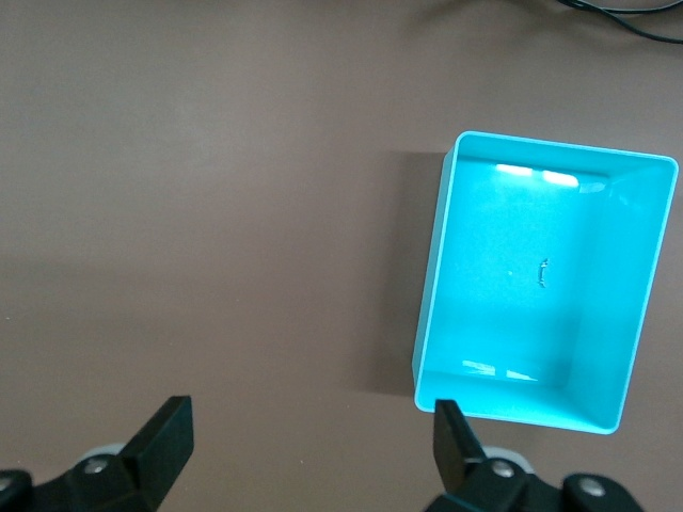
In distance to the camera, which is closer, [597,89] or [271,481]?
[597,89]

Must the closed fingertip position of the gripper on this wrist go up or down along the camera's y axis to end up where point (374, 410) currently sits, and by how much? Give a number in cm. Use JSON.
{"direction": "down", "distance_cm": 15.9}

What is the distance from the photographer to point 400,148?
0.54 meters

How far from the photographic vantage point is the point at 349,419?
1.949 ft

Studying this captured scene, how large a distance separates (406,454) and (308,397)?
166 millimetres

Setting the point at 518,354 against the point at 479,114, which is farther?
the point at 518,354

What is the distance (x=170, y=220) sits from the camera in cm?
56.4

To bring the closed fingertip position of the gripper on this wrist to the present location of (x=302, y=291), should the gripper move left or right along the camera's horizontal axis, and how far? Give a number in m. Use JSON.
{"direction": "left", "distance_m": 0.047}

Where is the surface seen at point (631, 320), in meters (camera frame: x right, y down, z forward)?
(0.333, 0.073, 0.474)

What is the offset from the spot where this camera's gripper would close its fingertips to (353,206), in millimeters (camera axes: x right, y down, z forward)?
(24, -128, 391)

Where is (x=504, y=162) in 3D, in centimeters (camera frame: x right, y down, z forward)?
(21.0, -12.5, 54.1)

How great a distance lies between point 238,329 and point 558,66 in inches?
21.67

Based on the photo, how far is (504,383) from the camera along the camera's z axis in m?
0.57

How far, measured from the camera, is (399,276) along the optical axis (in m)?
0.57

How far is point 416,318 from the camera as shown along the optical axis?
0.57 meters

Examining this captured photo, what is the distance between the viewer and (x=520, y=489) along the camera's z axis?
9.7 centimetres

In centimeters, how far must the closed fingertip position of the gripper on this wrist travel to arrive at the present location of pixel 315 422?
46.9

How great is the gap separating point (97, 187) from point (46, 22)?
217 millimetres

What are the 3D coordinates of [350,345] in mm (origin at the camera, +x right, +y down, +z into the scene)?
(9, 123, 580)

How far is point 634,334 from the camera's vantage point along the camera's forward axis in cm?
46.6

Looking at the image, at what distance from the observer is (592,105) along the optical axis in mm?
531

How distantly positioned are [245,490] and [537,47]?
738 millimetres

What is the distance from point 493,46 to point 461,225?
0.23 meters

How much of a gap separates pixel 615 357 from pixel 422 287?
0.803 feet

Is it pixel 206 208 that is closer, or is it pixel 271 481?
pixel 206 208
